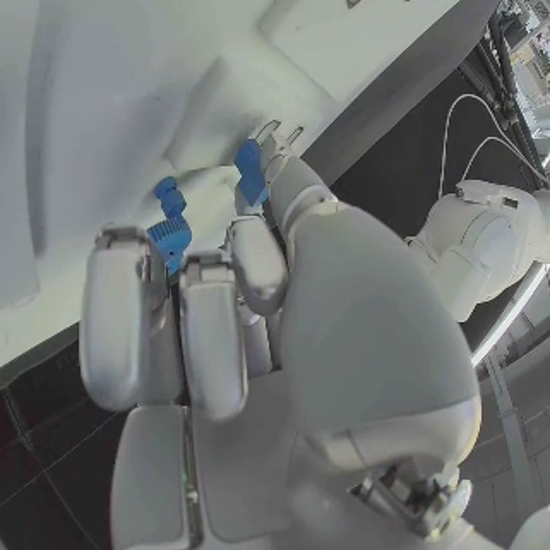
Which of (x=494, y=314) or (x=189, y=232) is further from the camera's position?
(x=494, y=314)

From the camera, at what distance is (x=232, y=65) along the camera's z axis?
0.08m

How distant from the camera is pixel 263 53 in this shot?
84 millimetres

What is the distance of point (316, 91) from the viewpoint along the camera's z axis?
13.7cm

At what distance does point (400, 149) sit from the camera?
597 mm

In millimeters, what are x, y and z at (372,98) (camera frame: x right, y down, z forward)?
(115, -170, 227)

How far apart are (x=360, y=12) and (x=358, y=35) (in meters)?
0.02

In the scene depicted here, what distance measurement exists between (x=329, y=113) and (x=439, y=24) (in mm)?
149

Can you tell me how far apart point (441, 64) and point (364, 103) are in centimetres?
22.9

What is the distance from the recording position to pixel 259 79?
9.7 centimetres

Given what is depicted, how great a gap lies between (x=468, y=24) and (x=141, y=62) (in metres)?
0.40

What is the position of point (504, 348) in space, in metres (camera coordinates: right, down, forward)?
(2.951, 0.939, 2.044)

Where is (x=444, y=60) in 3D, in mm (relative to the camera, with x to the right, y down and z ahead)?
(288, -292, 252)

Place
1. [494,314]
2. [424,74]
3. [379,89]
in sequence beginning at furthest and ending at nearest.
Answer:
1. [494,314]
2. [424,74]
3. [379,89]

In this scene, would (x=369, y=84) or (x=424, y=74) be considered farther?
(x=424, y=74)

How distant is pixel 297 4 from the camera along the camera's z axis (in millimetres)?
62

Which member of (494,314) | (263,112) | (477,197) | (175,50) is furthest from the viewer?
(494,314)

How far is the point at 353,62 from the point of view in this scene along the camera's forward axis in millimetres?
120

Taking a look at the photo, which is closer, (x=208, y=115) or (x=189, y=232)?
(x=208, y=115)

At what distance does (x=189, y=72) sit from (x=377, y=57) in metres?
0.15

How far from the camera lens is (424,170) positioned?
0.61 metres

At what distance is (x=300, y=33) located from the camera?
0.252 ft

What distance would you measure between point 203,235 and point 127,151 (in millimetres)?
173
